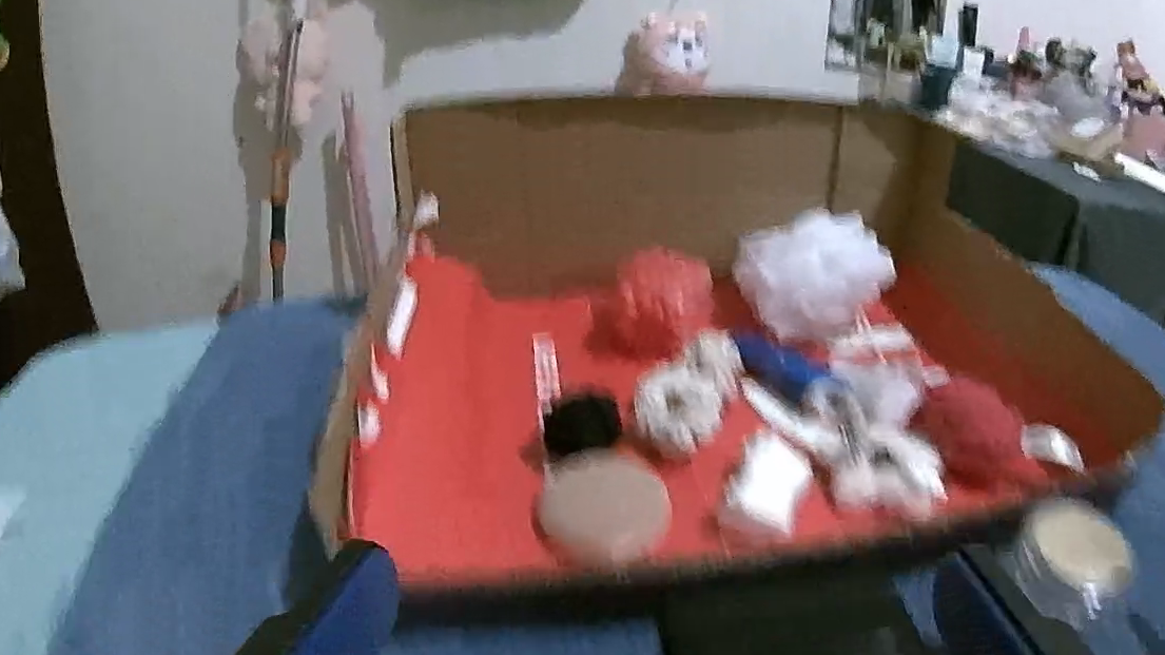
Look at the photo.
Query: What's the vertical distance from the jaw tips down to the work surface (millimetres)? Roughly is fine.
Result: The drop is 101mm.
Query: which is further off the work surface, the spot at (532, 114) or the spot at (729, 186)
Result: The spot at (532, 114) is higher.
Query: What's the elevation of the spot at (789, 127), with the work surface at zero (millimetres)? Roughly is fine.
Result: Its height is 112mm.
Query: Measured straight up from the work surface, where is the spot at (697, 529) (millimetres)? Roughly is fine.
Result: Its height is 0mm.
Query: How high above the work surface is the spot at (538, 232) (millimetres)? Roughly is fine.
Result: It's 44mm up.
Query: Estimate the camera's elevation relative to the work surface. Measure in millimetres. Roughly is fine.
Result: The camera is at 202mm.
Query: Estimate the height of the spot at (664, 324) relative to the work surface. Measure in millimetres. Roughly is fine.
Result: Its height is 26mm.
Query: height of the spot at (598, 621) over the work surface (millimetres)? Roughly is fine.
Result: Its height is 0mm.
